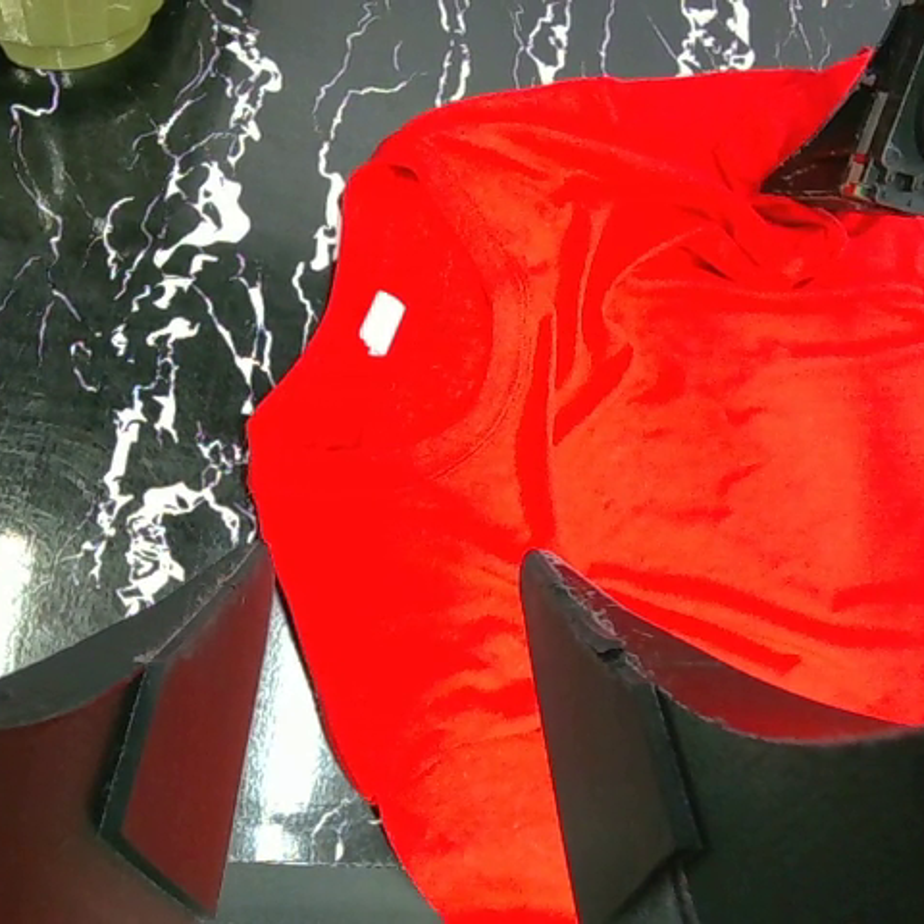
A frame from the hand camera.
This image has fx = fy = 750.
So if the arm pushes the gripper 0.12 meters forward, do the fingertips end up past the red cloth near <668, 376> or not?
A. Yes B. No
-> B.
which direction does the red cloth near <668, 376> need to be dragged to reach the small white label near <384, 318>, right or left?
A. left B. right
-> A.
